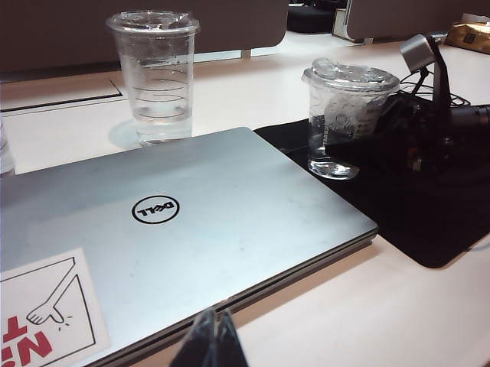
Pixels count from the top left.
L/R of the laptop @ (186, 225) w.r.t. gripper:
left
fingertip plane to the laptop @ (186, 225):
0.176 metres
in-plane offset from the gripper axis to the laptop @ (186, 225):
left: 0.048 metres / down: 0.094 metres
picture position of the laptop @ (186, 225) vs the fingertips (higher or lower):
higher
